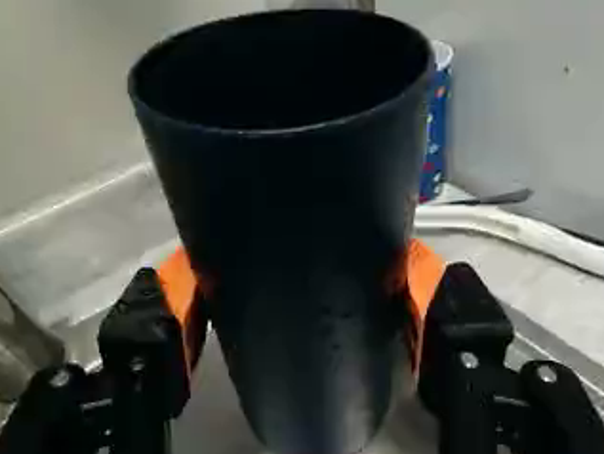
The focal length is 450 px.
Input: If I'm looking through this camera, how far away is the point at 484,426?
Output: roughly 4.4 inches
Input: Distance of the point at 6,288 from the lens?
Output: roughly 12.6 inches
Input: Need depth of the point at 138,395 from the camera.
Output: roughly 4.8 inches
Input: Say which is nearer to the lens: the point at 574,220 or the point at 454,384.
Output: the point at 454,384
